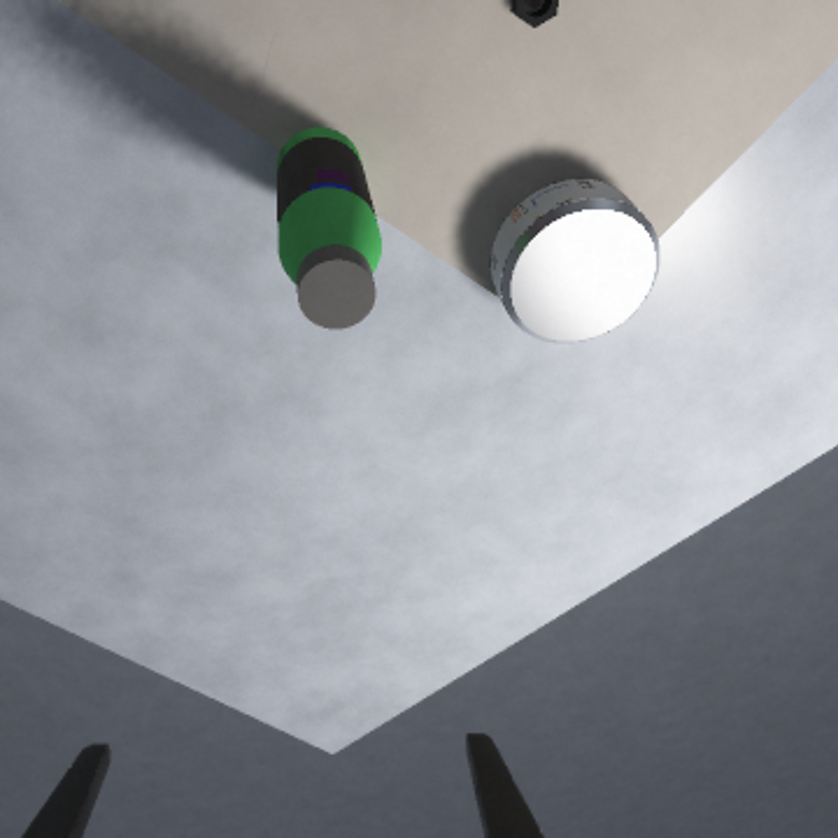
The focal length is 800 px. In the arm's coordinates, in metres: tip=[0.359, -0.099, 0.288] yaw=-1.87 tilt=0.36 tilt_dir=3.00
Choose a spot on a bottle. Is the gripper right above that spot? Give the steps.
Bottle: at (327, 226)
Where the gripper would land: (275, 151)
Offset right in the picture ~ 0.020 m
Offset up in the picture ~ 0.006 m, after correcting for the viewing angle (in raw pixels, the point is below the landing spot)
Picture right, in the arm's axes = (cos(yaw), sin(yaw)) = (cos(-1.87), sin(-1.87)) = (-0.295, -0.956)
Picture up, in the arm's axes = (-sin(yaw), cos(yaw)) = (0.956, -0.295)
Move = offset right * picture right + offset up * picture up = 0.020 * (-0.295, -0.956) + 0.006 * (0.956, -0.295) = (0.000, -0.021) m
Goal = tip + move = (0.359, -0.099) + (0.000, -0.021) = (0.359, -0.120) m
Length of the move = sqrt(0.000**2 + (-0.021)**2) = 0.021 m
Lined up (within 0.02 m)? 0.021 >= 0.02, so no
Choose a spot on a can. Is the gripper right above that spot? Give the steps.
Can: at (573, 261)
Where the gripper would land: (275, 151)
Offset right in the picture ~ 0.150 m
Offset up in the picture ~ -0.052 m
Picture right, in the arm's axes = (cos(yaw), sin(yaw)) = (cos(-1.87), sin(-1.87)) = (-0.295, -0.956)
Picture up, in the arm's axes = (-sin(yaw), cos(yaw)) = (0.956, -0.295)
Move = offset right * picture right + offset up * picture up = 0.150 * (-0.295, -0.956) + (-0.052) * (0.956, -0.295) = (-0.094, -0.128) m
Goal = tip + move = (0.359, -0.099) + (-0.094, -0.128) = (0.265, -0.227) m
Length of the move = sqrt((-0.094)**2 + (-0.128)**2) = 0.159 m
Lined up (within 0.02 m)? 0.159 >= 0.02, so no
